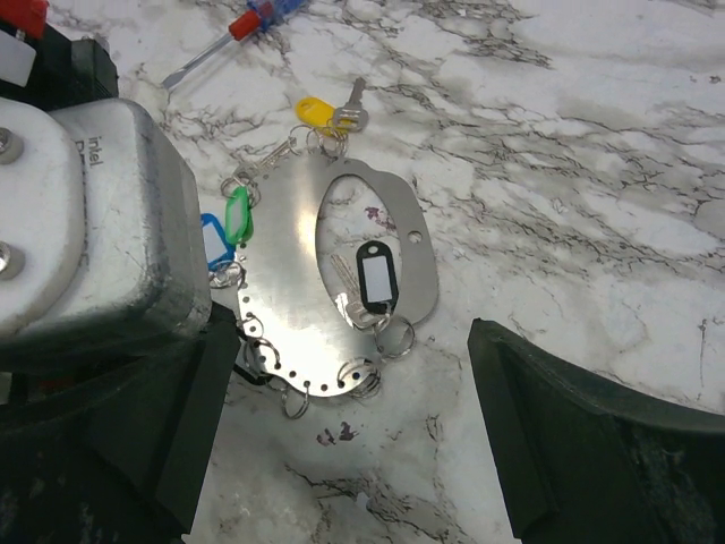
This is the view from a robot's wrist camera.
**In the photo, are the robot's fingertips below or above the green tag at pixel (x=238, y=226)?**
Below

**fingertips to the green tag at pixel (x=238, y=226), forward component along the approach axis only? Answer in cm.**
13.0 centimetres

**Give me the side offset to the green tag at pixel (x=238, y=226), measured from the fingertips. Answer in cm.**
7.7 centimetres to the left

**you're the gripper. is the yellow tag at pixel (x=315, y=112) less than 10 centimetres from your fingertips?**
Nope

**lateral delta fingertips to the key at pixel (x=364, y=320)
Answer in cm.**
0.5 centimetres to the right

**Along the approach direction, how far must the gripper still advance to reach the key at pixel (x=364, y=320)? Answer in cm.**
6.6 centimetres

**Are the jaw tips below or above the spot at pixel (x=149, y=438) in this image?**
Above

